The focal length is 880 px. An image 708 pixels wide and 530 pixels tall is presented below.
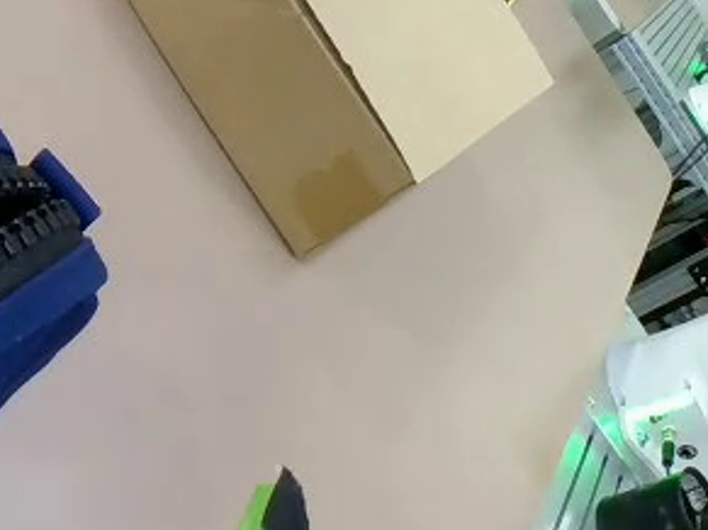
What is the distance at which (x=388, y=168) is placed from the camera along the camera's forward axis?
41.8 centimetres

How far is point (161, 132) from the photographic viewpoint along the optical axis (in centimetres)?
43.4

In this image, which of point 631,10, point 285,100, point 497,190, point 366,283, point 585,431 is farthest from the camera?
point 631,10

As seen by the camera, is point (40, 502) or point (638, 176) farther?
point (638, 176)

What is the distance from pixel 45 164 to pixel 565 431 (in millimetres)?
414

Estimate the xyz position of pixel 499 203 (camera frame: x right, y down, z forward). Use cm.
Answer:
(10.9, -4.7, 65.5)

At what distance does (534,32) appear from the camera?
86.8 cm

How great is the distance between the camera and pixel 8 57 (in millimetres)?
379

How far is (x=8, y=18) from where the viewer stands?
1.270 ft

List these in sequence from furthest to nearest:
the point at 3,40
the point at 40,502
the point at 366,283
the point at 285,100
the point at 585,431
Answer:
1. the point at 585,431
2. the point at 366,283
3. the point at 285,100
4. the point at 3,40
5. the point at 40,502

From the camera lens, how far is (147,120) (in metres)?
0.429

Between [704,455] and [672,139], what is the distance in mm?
1133

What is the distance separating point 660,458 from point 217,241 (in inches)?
25.82

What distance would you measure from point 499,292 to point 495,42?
0.171 m

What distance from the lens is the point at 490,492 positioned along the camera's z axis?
495 millimetres

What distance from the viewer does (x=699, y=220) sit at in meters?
2.213

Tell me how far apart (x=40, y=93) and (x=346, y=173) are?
15.3 cm

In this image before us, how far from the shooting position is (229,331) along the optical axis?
411mm

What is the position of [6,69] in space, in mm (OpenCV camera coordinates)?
(-161, -86, 376)

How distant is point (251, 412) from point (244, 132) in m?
0.144

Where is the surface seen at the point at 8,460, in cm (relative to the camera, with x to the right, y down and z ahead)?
(-12.9, 7.2, 30.5)

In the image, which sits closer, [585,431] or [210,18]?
[210,18]
